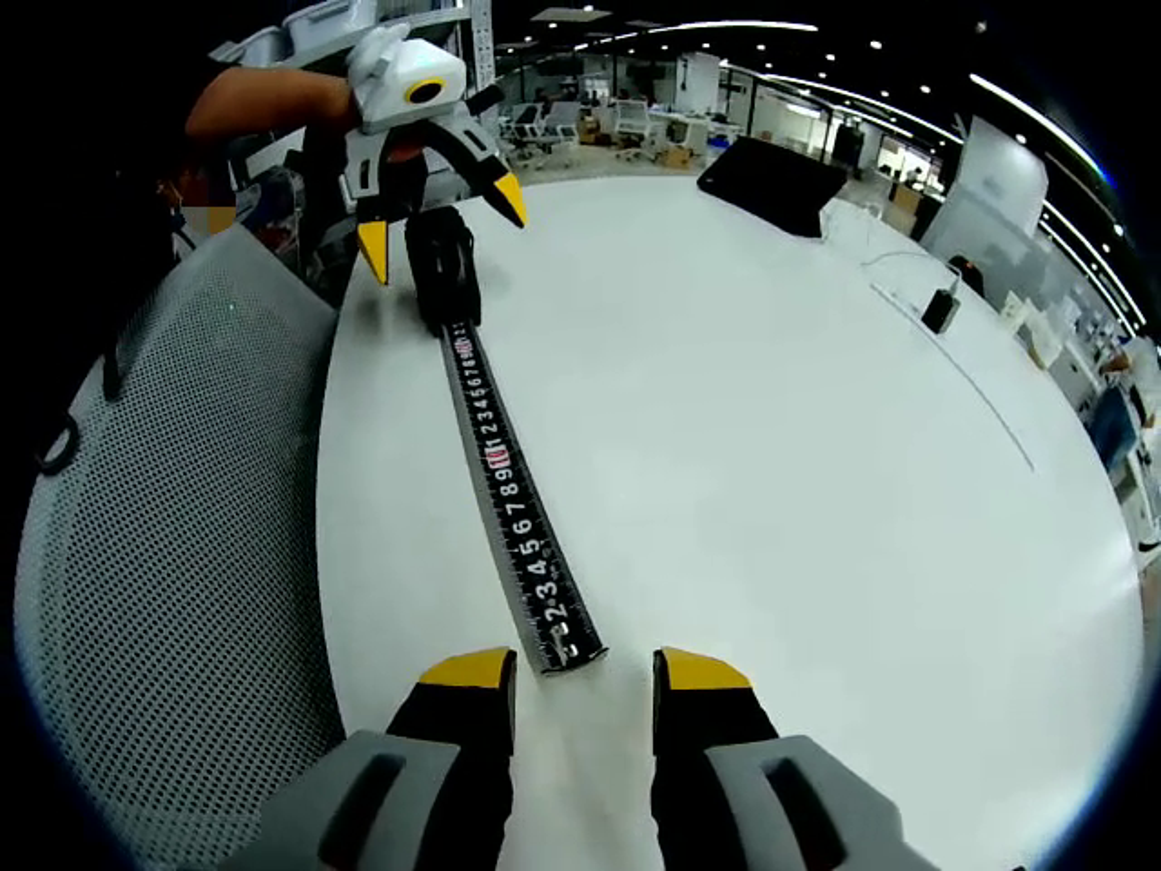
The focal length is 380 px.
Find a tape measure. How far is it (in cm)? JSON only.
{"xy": [557, 630], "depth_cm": 13.0}
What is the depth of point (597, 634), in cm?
13.1
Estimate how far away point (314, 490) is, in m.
0.207
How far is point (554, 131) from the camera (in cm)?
222.6
